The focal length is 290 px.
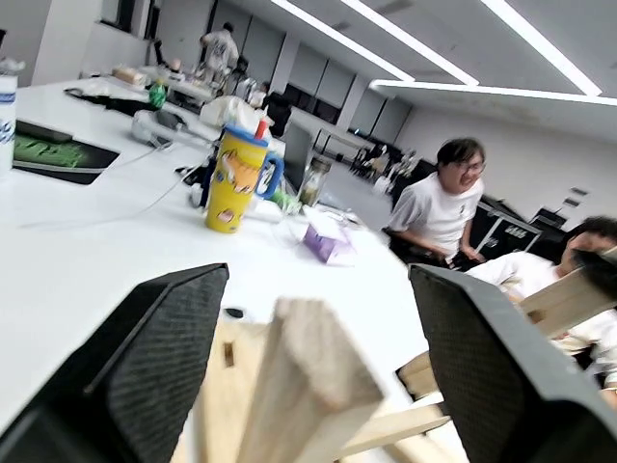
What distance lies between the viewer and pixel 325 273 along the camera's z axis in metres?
0.626

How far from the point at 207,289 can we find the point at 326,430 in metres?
0.063

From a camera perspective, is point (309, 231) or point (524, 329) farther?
point (309, 231)

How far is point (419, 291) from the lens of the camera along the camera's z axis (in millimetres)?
93

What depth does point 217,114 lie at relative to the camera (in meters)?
1.536

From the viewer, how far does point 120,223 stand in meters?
0.483

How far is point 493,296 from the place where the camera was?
0.068 meters

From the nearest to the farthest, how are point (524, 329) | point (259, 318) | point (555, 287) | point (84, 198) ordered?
point (524, 329) → point (555, 287) → point (259, 318) → point (84, 198)

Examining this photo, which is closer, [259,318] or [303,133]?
[259,318]

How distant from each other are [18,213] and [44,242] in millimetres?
79

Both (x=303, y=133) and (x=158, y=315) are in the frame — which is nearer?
(x=158, y=315)

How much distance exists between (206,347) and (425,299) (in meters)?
0.067

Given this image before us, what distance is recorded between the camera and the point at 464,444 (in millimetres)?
67

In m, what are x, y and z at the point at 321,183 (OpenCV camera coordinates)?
(0.020, -0.209, 0.882)

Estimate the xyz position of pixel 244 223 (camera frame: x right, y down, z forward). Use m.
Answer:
(-0.165, -0.069, 0.681)

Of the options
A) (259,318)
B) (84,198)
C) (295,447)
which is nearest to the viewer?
(295,447)

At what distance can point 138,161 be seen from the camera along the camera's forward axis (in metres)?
0.747

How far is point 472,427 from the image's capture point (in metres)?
0.064

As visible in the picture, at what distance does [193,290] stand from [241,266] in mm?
450

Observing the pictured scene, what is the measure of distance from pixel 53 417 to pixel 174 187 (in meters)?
0.741

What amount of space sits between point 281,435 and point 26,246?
42.3cm

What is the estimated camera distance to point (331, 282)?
1.967 ft

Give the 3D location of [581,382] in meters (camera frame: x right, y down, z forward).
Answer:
(0.045, 0.022, 0.049)
